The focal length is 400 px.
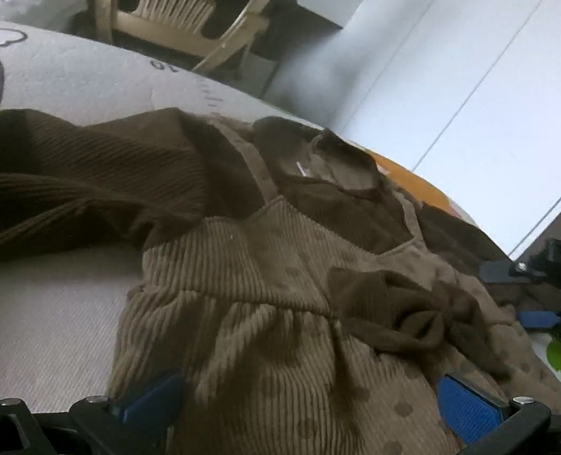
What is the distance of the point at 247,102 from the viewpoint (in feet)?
1.249

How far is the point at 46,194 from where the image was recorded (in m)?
0.165

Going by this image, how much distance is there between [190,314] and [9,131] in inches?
5.88

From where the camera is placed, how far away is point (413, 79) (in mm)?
1068

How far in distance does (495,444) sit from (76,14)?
946mm

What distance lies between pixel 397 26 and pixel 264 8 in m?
0.465

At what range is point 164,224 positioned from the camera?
0.181 metres

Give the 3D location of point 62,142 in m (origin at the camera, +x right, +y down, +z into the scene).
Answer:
(-0.121, -0.051, 0.196)

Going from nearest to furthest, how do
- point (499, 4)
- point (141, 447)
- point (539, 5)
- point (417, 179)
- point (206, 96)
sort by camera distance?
point (141, 447) < point (206, 96) < point (417, 179) < point (539, 5) < point (499, 4)

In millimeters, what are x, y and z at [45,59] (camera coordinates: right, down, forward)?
(-198, -149, 274)

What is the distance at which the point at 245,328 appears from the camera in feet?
0.536

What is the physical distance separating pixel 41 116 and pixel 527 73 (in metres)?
0.927

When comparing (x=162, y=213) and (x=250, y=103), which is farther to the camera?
(x=250, y=103)

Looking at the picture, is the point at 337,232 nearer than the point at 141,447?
No

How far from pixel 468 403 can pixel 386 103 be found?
1.170 meters

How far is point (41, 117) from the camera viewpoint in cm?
20.2

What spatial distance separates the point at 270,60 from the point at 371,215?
1656 millimetres

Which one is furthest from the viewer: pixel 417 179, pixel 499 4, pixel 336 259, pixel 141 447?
pixel 499 4

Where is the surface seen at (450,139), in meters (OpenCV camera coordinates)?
(0.415, -0.232, 0.921)

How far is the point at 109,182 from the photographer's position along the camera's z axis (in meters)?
0.194

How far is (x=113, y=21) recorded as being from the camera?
2.724 feet

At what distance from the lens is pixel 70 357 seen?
0.139m
